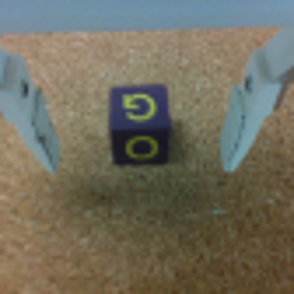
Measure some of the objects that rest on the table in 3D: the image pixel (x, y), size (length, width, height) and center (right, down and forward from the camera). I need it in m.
dark purple cube: [138, 117], [0.036, 0.035, 0.035], [-0.005, -0.012, 0.224] m

